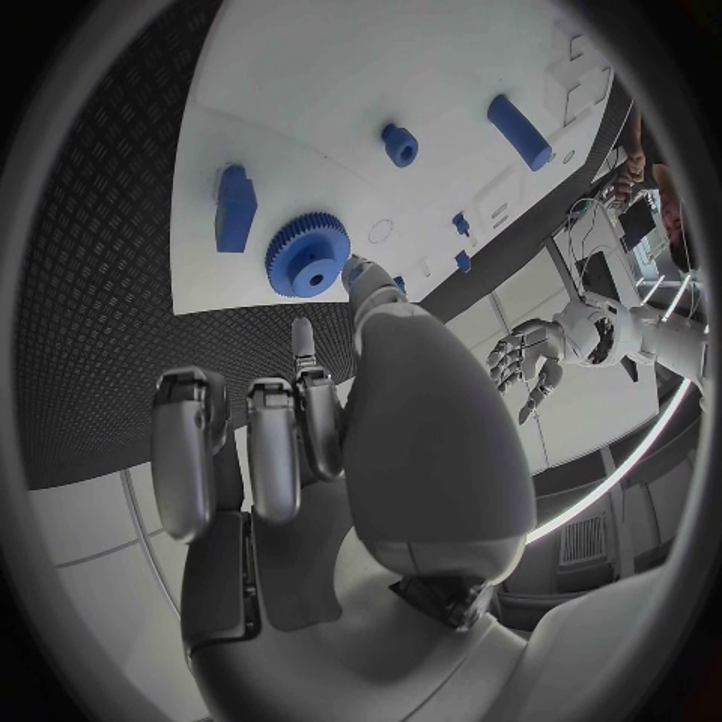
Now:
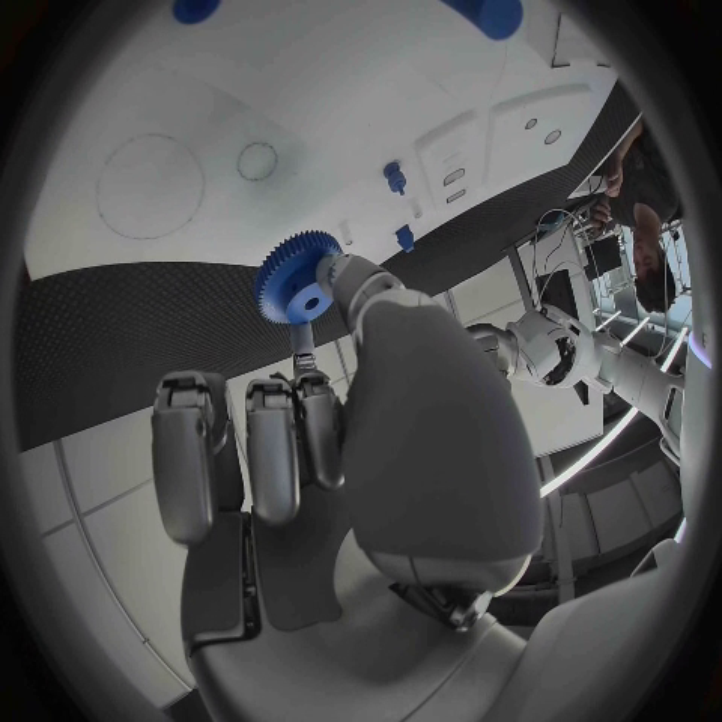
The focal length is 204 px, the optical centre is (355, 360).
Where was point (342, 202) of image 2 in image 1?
[423, 247]
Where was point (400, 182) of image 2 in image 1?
[466, 227]
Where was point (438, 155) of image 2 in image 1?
[489, 201]
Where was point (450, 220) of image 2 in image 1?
[495, 237]
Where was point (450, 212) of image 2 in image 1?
[495, 232]
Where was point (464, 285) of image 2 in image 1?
[506, 283]
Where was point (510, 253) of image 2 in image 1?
[548, 244]
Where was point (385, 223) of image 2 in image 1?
[449, 252]
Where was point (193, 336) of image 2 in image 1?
[289, 363]
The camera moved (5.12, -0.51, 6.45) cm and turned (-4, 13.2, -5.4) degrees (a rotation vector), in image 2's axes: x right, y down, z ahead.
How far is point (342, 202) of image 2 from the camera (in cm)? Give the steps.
In image 1: (423, 247)
Lens distortion: too large to triangulate
Depth by eye ~ 15.8 cm
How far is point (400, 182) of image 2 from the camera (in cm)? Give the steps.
In image 1: (466, 227)
Lens distortion: too large to triangulate
Depth by eye ~ 13.5 cm
